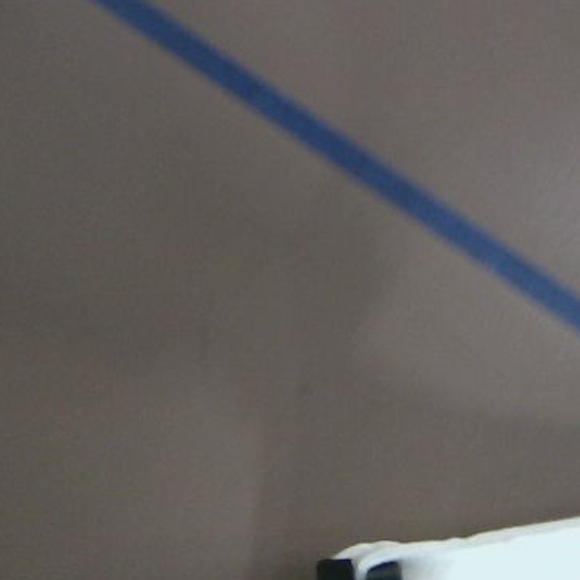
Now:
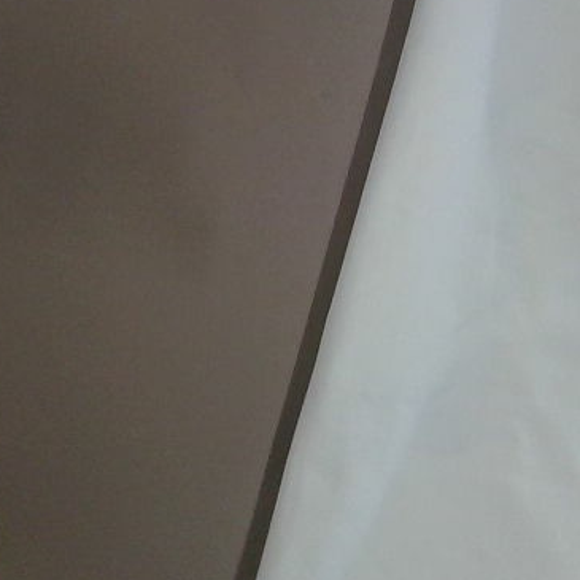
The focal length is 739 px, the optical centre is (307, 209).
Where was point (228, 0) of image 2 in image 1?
[61, 526]
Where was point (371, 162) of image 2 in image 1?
out of view
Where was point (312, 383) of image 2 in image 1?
out of view
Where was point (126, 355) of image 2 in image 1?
out of view
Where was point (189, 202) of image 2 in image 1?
out of view
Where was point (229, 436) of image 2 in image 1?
out of view
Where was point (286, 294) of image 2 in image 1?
out of view
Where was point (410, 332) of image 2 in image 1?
out of view
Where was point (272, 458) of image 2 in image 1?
out of view
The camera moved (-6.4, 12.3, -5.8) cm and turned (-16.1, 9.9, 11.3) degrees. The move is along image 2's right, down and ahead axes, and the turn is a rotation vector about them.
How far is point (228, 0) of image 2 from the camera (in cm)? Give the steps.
Same point in image 1: (61, 526)
Lens distortion: small
With the camera's turn undone = (61, 526) rotated by (16.1, -9.9, -11.3) degrees = (-14, 367)
Parallax in y = 367 − 0 = 367 px
Pixels from centre = 367 − 209 = 158 px
Depth = (focal length × move down − pixels from centre × move ahead) / parallax = (739 × 12.3 − 158 × (-5.8)) / 367 = (9089.7 − (-916.4)) / 367 = 10006.1 / 367 = 27.3 cm
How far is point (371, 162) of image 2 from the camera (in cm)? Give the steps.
Same point in image 1: out of view, so can't triangulate
Depth ≈ 28.4 cm
